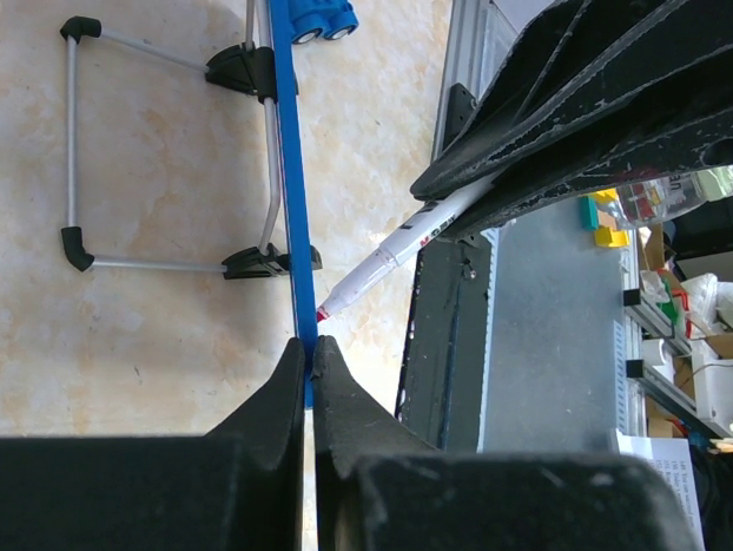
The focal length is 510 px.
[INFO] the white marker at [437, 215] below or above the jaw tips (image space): above
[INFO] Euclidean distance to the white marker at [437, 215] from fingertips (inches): 2.3
